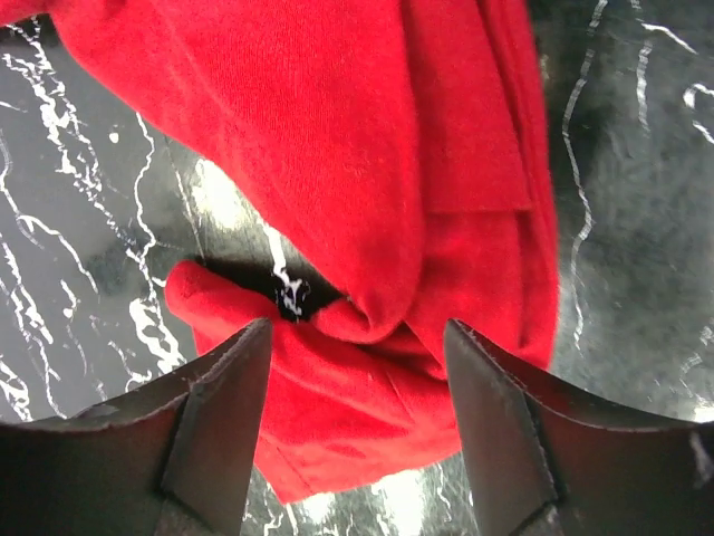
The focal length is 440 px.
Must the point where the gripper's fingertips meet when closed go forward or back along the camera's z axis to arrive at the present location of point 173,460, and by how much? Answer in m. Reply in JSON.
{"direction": "back", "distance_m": 0.076}

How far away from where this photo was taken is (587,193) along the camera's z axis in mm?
158

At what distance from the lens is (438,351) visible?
0.168m

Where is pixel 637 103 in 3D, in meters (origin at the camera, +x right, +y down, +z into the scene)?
(0.091, -0.056, 0.143)

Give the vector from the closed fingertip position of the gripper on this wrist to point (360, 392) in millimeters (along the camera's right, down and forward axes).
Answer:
(2, 29, 26)

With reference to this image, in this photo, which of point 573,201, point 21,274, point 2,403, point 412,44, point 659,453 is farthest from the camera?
point 2,403

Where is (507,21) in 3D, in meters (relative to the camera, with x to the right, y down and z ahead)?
(0.046, -0.079, 0.137)

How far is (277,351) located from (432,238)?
0.082m

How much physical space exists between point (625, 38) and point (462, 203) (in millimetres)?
72

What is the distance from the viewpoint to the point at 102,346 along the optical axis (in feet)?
0.891

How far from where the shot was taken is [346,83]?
139 mm

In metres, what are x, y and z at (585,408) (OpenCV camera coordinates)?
(0.038, 0.023, 0.074)

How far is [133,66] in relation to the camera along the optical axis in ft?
0.559

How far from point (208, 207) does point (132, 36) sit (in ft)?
0.242

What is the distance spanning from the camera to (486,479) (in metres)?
0.103

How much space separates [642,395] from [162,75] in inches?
9.32

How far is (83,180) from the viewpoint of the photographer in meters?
0.220

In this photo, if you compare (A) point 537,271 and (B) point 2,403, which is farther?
(B) point 2,403

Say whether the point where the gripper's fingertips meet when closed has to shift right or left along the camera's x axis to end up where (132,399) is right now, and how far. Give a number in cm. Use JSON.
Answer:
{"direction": "left", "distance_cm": 4.2}

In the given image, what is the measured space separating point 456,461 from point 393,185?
16.0 cm

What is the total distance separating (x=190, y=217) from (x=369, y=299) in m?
0.107

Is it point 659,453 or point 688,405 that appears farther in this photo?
point 688,405

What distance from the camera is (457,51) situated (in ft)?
0.451

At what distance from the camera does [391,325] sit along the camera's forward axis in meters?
0.160

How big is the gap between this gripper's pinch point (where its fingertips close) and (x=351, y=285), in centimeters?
2.4

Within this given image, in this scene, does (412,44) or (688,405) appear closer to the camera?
(412,44)

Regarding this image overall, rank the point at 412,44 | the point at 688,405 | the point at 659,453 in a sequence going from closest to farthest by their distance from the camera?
the point at 659,453
the point at 412,44
the point at 688,405
